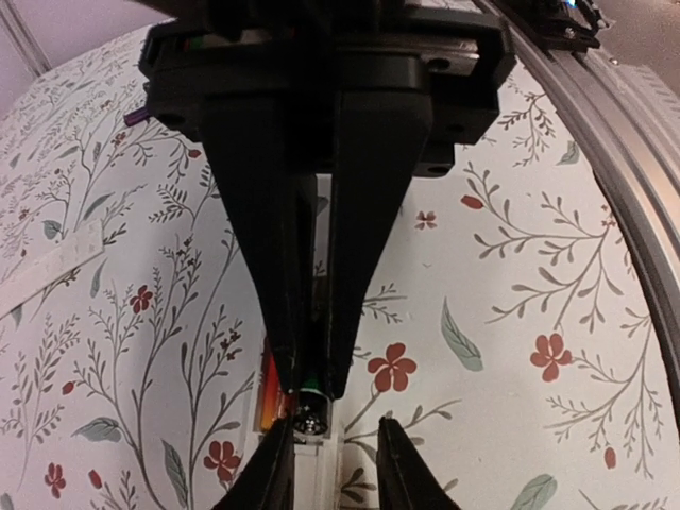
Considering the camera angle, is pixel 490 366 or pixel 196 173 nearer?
pixel 490 366

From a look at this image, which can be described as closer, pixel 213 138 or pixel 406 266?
pixel 213 138

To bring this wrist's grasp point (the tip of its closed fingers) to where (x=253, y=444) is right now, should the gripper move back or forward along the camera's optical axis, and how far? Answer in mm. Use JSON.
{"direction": "forward", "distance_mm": 25}

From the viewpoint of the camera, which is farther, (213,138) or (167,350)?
(167,350)

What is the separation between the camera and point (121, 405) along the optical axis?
0.13m

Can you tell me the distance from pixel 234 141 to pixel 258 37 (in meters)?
0.03

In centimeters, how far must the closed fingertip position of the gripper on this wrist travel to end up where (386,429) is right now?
1.6

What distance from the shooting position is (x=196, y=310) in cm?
15.3

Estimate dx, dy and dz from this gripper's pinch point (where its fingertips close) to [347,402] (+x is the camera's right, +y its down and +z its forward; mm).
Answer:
(4, 3, 30)

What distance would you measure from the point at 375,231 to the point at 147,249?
0.482 feet

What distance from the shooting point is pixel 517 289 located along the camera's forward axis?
0.14 meters

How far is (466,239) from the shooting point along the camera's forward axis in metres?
0.15

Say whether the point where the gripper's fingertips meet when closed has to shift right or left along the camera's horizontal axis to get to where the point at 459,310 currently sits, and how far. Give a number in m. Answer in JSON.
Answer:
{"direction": "right", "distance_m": 0.048}

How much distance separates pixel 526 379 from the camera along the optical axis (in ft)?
0.38

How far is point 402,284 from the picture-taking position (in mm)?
147

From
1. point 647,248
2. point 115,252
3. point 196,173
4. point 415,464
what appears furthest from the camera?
point 196,173

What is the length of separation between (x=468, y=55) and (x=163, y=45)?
7.9 centimetres

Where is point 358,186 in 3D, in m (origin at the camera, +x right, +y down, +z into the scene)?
(0.005, -0.014, 0.078)

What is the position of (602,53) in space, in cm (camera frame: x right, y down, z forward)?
(23.7, -17.5, 22.9)

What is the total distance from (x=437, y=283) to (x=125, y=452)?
15.2 centimetres

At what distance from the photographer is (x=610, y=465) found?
91 mm

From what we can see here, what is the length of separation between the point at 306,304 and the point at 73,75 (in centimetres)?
53.0

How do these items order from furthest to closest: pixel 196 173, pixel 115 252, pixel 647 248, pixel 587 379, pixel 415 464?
1. pixel 196 173
2. pixel 115 252
3. pixel 647 248
4. pixel 587 379
5. pixel 415 464

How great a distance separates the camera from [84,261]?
0.18 m

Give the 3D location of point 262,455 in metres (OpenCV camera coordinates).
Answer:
(-0.017, 0.047, 0.072)

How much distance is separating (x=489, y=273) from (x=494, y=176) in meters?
0.06

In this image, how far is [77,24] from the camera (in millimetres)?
439
